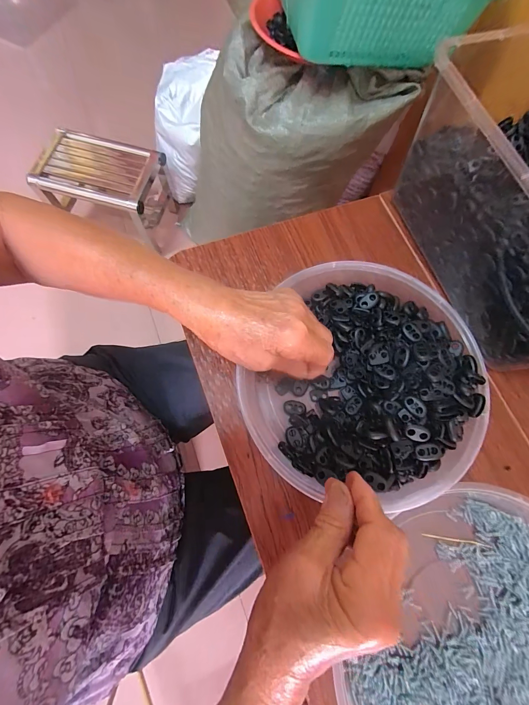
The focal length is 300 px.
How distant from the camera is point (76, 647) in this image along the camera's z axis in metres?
0.185

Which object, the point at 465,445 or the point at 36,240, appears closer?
the point at 36,240

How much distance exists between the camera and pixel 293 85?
465 millimetres

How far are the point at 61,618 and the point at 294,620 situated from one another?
141 millimetres

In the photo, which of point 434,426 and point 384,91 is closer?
point 434,426

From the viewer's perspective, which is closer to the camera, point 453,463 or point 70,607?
point 70,607

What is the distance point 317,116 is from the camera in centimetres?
44.9

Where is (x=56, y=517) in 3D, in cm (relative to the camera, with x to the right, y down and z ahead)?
(-14.3, 11.3, 20.7)

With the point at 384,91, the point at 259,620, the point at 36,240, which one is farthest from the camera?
the point at 384,91

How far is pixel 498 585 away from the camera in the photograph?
26.0cm

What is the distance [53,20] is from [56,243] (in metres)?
1.692

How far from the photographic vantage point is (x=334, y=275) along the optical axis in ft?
1.014

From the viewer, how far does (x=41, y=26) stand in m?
1.192

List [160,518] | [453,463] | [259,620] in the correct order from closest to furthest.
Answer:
[259,620], [453,463], [160,518]

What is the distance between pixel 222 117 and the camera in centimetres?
51.9

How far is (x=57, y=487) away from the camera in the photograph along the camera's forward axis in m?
0.214

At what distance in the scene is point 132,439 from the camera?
304 mm

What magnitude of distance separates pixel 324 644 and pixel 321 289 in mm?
272

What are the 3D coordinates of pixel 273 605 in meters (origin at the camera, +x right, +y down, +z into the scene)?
(0.005, 0.142, 0.169)

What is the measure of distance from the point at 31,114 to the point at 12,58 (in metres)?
0.197

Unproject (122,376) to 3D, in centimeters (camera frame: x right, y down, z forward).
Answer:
(-18.0, 3.0, 38.3)

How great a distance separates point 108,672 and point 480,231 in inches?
19.98

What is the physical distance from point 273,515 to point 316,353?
0.159 metres
